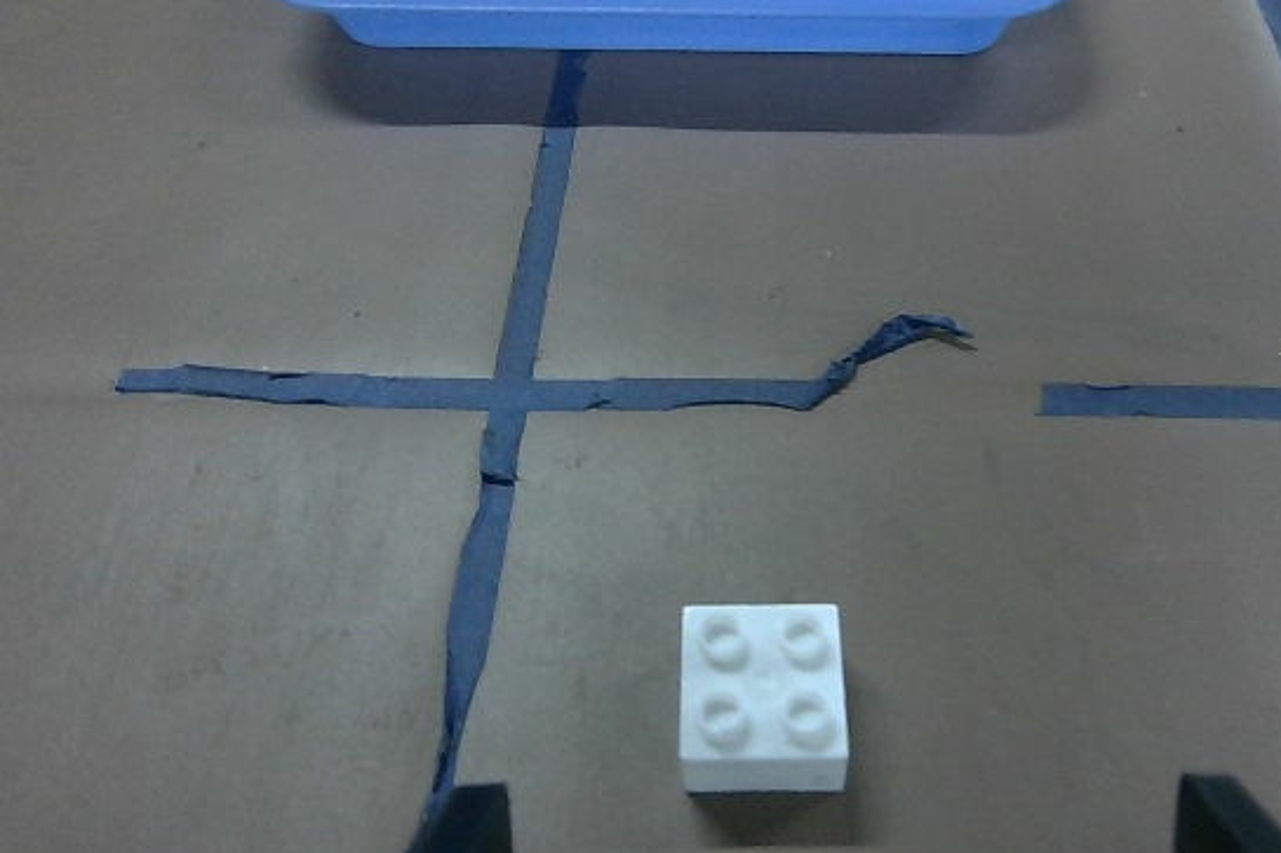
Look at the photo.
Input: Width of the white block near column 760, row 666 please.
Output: 3.1 centimeters.
